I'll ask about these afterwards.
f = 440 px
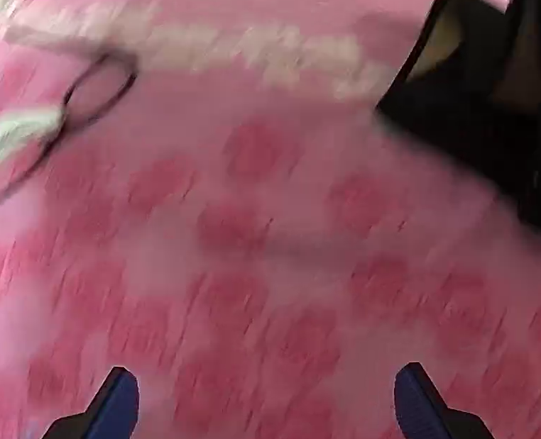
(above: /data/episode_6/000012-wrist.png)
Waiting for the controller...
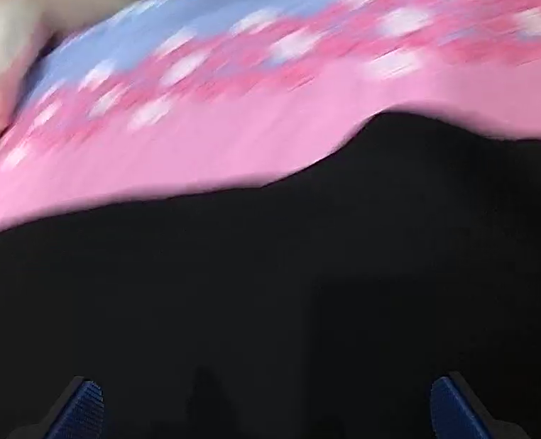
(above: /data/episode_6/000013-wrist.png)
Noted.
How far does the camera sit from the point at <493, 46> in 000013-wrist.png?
about 25.8 cm
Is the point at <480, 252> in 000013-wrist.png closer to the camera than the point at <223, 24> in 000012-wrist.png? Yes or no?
yes
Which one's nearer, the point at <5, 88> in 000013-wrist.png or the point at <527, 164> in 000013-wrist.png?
the point at <527, 164> in 000013-wrist.png
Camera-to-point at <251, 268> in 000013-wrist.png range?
about 21.5 cm
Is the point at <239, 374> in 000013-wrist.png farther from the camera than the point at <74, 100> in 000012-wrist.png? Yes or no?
no
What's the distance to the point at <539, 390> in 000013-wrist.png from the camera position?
about 13.6 cm
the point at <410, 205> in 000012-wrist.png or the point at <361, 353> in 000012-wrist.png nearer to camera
the point at <361, 353> in 000012-wrist.png
